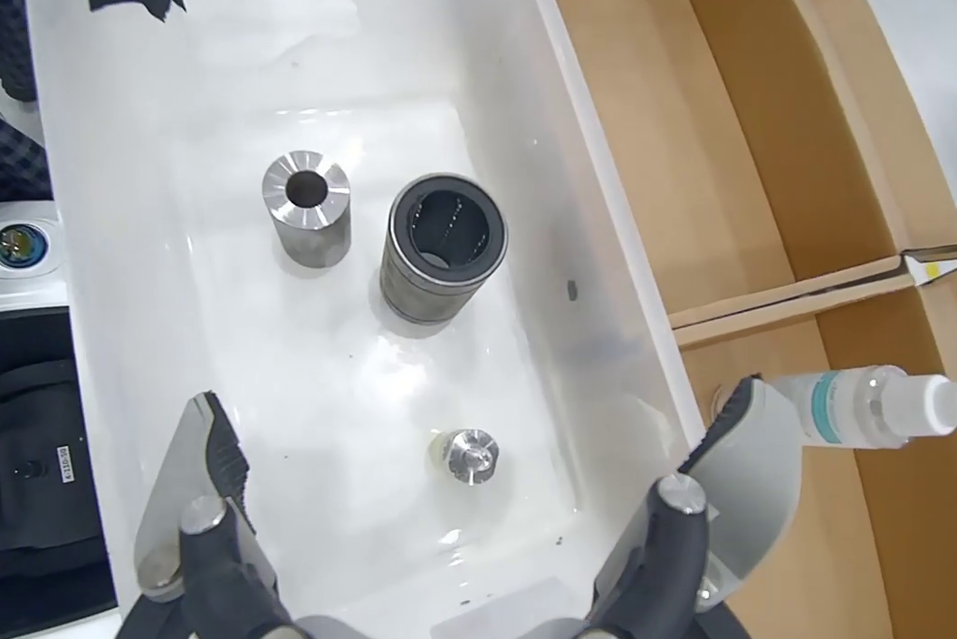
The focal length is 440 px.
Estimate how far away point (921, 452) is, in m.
0.256
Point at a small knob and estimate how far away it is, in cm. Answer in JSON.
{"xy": [472, 454], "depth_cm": 20.7}
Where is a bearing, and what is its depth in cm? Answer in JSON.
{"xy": [442, 250], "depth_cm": 24.0}
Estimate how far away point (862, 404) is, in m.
0.187
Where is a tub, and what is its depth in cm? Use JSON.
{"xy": [603, 212], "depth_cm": 17.6}
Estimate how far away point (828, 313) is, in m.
0.294
